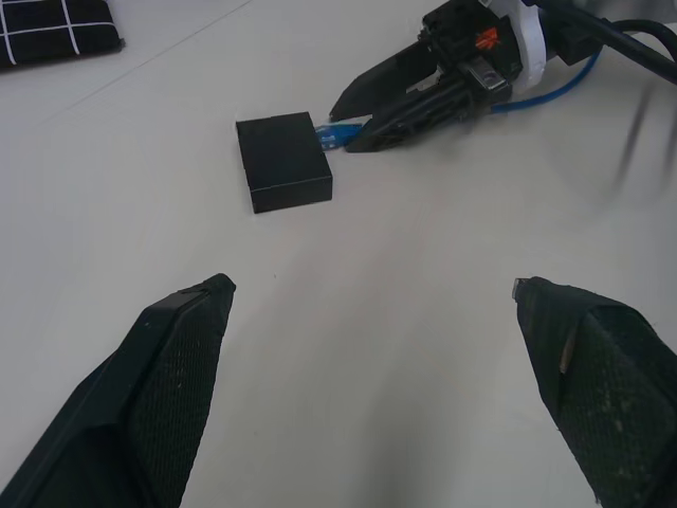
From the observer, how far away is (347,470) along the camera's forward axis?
15.2 centimetres

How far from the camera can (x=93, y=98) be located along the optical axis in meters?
0.263

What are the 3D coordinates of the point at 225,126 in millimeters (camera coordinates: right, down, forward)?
(-68, -78, 252)

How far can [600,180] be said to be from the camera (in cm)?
24.1

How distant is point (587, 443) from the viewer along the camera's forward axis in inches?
2.83

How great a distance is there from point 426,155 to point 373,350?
0.126m

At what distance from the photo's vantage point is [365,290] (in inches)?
7.72

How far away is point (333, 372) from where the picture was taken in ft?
0.567

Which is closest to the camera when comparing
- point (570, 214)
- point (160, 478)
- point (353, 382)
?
point (160, 478)

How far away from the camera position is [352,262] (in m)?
0.205

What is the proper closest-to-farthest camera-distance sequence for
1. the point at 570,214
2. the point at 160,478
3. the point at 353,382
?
the point at 160,478 → the point at 353,382 → the point at 570,214

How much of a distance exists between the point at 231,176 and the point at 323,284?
0.085 m

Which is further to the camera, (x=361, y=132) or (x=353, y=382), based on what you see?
(x=361, y=132)

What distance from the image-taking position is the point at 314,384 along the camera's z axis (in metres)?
0.168

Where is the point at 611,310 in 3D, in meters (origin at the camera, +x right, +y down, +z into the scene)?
(0.047, 0.010, 0.072)

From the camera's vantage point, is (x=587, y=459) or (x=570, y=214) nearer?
(x=587, y=459)

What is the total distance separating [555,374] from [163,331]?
2.89 inches

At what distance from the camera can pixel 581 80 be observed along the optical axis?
0.289 meters

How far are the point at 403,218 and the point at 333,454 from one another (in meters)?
0.121

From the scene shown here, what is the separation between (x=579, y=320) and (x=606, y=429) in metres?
0.018

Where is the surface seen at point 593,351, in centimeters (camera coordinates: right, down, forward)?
(4.3, 1.6, 7.0)

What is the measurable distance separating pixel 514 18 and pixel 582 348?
20.0 cm

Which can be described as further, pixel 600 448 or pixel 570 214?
pixel 570 214
